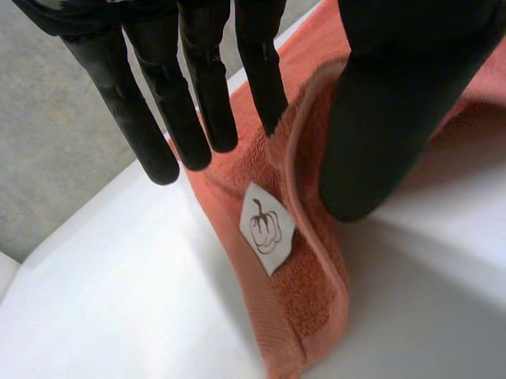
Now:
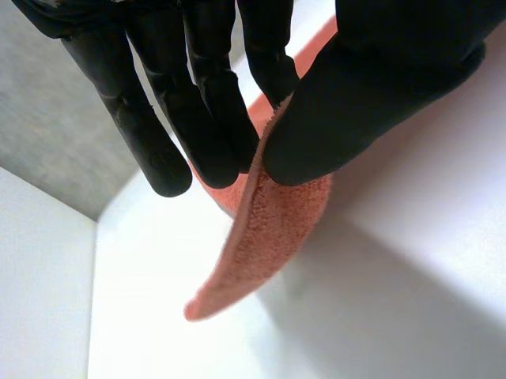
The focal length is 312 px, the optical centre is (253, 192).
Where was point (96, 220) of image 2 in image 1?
[20, 262]
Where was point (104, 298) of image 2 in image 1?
out of view
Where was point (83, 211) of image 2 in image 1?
[7, 249]
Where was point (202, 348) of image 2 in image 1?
out of view
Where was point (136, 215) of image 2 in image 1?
[58, 260]
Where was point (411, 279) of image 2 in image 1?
out of view
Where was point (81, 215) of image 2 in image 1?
[1, 255]
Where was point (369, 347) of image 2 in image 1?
out of view
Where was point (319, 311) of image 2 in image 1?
out of view
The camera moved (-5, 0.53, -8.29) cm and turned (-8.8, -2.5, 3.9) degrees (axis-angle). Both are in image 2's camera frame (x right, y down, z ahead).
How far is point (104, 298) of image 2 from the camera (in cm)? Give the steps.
Match in image 1: out of view, so can't triangulate
Depth ≈ 46.3 cm
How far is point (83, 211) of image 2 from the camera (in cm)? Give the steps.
Match in image 1: (7, 249)
Lens distortion: small
Without the rotation = (7, 249) rotated by (8.8, 2.5, -3.9) degrees = (35, 215)
Disparity in x = 35 - 83 = -48 px
Pixels from centre = 35 - 253 = -218 px
Depth = (focal length * move right - pixels from centre * move ahead) / disparity = (312 * (-5) - (-218) * (-8.29)) / (-48) = (-1560 - 1807.22) / (-48) = -3367.22 / (-48) = 70.2 cm
